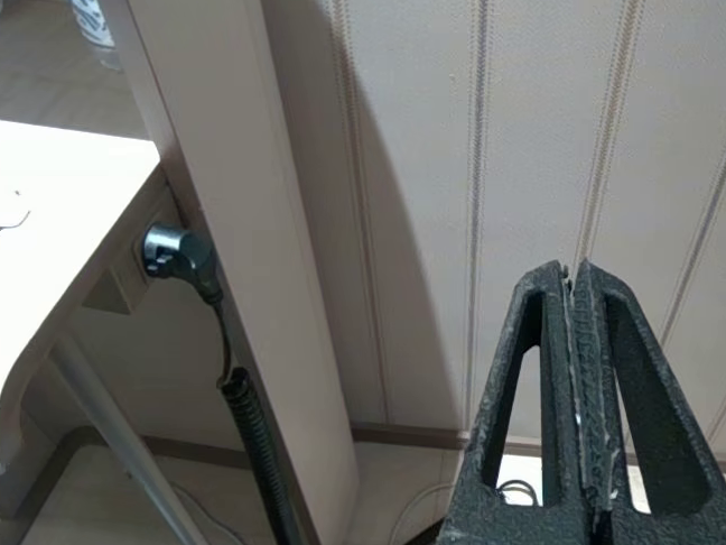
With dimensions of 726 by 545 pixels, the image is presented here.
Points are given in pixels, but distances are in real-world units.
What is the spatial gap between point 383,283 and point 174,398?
1.519ft

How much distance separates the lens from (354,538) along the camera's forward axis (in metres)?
1.135

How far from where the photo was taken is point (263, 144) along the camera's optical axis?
61.7 centimetres

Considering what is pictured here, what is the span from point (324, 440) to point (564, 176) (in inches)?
17.74

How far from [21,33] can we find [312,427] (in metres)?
0.464

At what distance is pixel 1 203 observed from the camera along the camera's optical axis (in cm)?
49.4

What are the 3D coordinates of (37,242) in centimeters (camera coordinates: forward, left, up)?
(46.7, 18.6, 1.6)

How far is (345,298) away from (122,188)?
1.351 ft

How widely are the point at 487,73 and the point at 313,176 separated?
216 millimetres

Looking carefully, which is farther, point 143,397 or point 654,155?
point 143,397

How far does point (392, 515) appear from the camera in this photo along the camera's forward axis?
3.782ft

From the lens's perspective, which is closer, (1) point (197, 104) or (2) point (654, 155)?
(1) point (197, 104)

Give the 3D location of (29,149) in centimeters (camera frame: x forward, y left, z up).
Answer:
(53.1, 21.5, 7.9)

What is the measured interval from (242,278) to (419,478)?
0.712 metres

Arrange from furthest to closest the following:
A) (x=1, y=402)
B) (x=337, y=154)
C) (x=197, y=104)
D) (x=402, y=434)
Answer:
(x=402, y=434) > (x=337, y=154) > (x=197, y=104) > (x=1, y=402)

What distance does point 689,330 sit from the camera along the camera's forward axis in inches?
30.32

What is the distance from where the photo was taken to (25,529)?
1220 millimetres

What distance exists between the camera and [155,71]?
428mm

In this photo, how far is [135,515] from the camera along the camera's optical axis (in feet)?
3.960

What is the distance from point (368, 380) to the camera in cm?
100.9

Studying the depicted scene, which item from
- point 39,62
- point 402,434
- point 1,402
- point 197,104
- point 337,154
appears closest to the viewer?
point 1,402

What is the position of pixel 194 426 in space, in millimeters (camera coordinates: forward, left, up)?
(1199, 259, -244)

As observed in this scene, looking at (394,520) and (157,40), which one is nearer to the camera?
(157,40)
